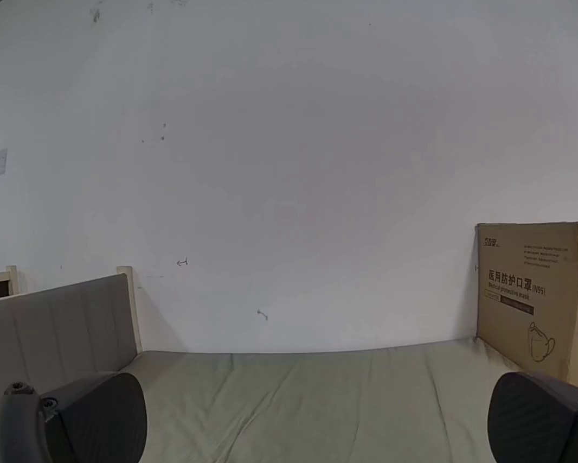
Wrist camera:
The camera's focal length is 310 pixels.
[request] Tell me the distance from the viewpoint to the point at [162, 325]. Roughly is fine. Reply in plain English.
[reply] 1.3 m, roughly.
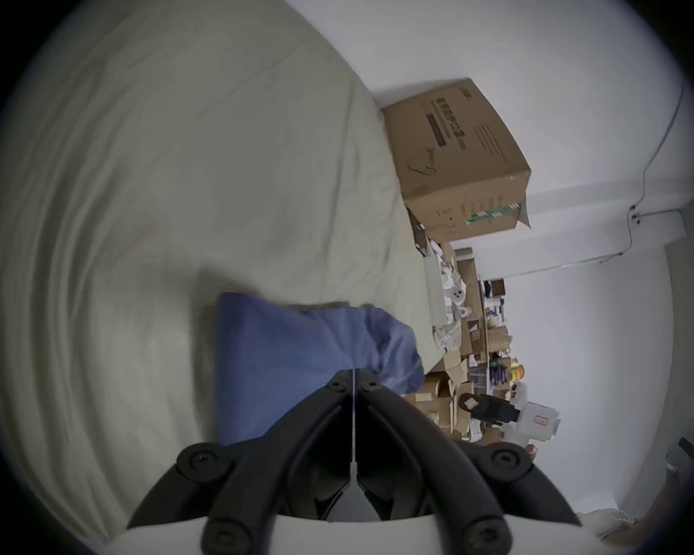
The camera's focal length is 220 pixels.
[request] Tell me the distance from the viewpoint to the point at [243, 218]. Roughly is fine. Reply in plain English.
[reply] 0.2 m, roughly.
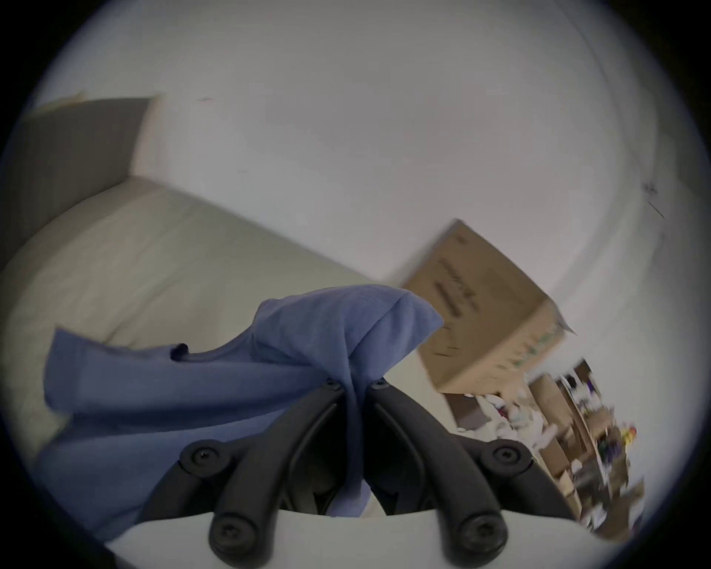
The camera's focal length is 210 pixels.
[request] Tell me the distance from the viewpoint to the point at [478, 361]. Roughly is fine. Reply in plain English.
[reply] 0.6 m, roughly.
